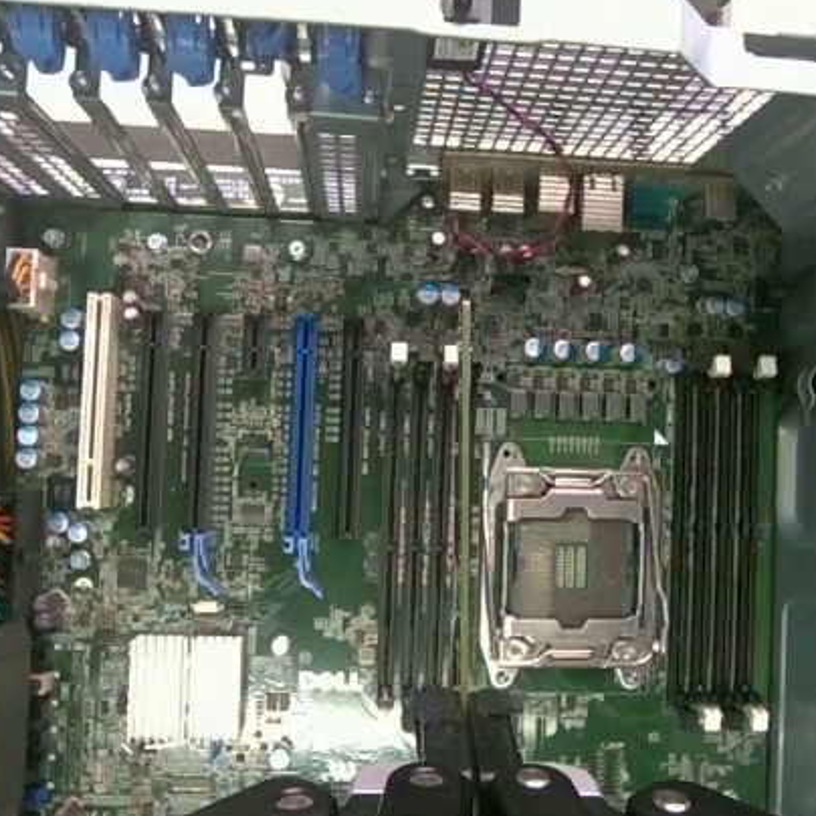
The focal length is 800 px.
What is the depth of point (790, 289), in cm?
34.3
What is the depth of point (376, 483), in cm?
33.5
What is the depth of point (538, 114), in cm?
27.2
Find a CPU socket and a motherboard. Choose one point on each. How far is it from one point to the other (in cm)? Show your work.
CPU socket: pixel (572, 596), depth ≈ 33.7 cm
Motherboard: pixel (352, 469), depth ≈ 33.2 cm
Gap across the image ≈ 10.7 cm
Depth gap = 33.7 - 33.2 = 0.5 cm
Total distance = √(gap across the image² + depth gap²) = √(10.7² + 0.5²) = 10.7 cm
